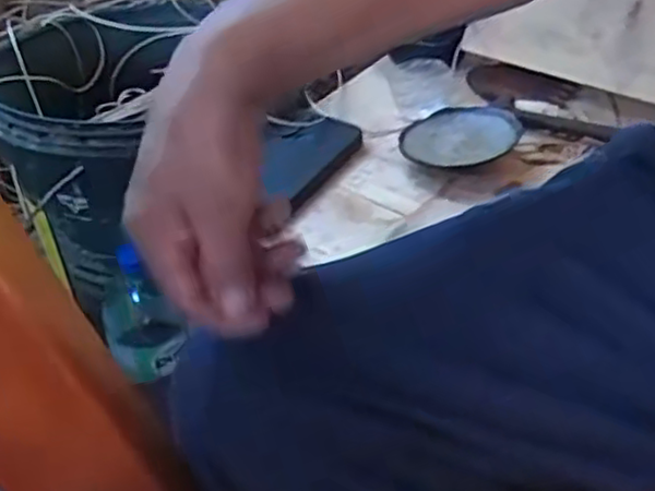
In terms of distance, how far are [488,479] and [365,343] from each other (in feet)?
0.278

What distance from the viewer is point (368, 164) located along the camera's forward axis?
0.630m

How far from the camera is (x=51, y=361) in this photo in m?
0.296

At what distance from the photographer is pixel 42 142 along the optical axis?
59.5 cm

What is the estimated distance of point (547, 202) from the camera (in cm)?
40.4

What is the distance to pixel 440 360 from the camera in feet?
1.142

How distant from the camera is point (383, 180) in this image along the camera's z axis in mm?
611

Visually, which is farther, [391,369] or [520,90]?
[520,90]

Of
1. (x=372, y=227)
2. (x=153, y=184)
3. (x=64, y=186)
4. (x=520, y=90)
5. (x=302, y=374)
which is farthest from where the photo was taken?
(x=520, y=90)

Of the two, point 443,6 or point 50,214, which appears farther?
point 50,214

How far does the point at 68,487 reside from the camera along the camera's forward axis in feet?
1.123

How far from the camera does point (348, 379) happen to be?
0.346 meters

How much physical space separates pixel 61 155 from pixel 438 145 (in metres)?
0.310

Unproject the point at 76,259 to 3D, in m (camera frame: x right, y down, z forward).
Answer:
(-0.239, 0.013, 0.695)

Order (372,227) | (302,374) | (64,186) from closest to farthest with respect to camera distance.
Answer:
(302,374), (372,227), (64,186)

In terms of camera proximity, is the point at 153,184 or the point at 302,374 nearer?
the point at 153,184

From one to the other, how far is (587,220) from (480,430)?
0.114 metres

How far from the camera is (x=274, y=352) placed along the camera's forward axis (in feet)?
1.126

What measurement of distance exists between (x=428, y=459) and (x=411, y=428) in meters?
0.017

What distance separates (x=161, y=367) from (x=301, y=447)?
1.144ft

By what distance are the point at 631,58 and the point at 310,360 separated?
46.8cm

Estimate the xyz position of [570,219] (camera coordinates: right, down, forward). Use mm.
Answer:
(122, -13, 377)

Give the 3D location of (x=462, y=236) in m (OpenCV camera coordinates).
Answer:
(0.072, -0.005, 0.398)
